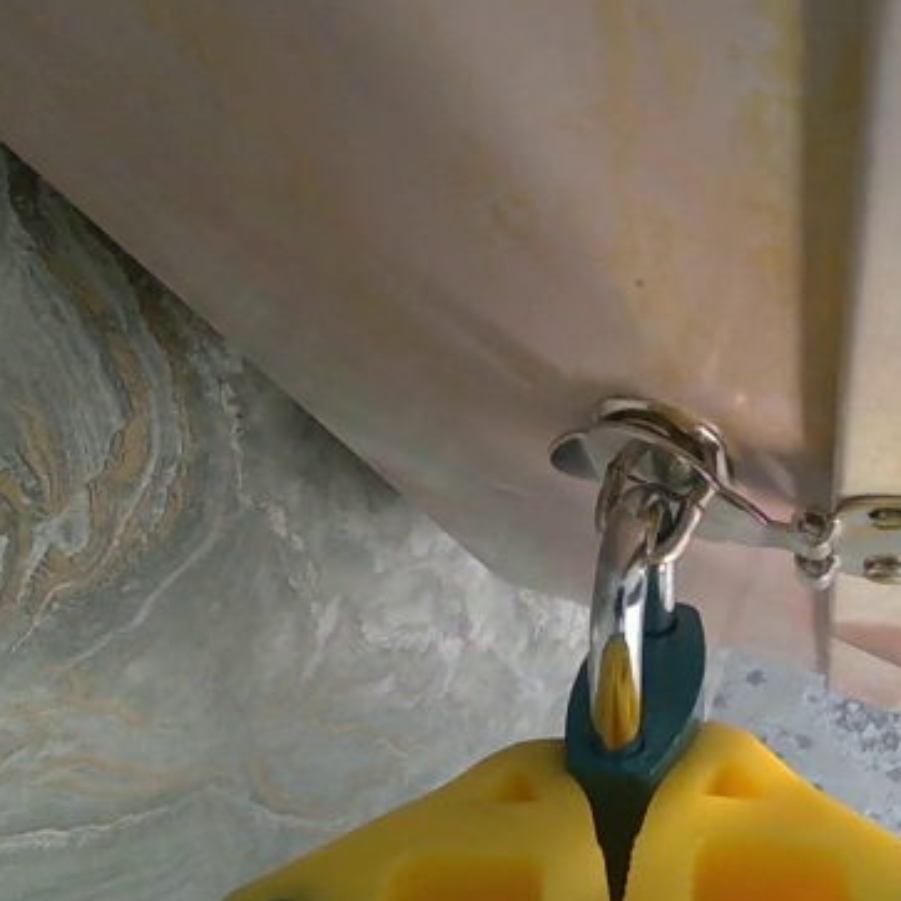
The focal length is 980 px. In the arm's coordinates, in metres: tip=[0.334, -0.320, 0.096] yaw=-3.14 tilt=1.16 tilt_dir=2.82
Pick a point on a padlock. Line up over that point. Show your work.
Padlock: pixel (633, 703)
Where the gripper would land: (26, 543)
Gap right in the image: about 0.000 m
Gap up in the image: about 0.017 m (as if seen from straight overhead; perspective puts the point's pixel below the landing spot)
Image right, in the arm's axes = (cos(yaw), sin(yaw)) = (cos(-3.14), sin(-3.14)) = (-1.000, -0.002)
Image up, in the arm's axes = (-sin(yaw), cos(yaw)) = (0.002, -1.000)
Move = gap right * image right + gap up * image up = 0.000 * (-1.000, -0.002) + 0.017 * (0.002, -1.000) = (0.000, -0.017) m
New position = tip + move = (0.334, -0.320) + (0.000, -0.017) = (0.334, -0.337) m
Length of the move = sqrt(0.000^2 + (-0.017)^2) = 0.017 m
Lined up already (within 0.02 m)? 0.017 < 0.02, so yes
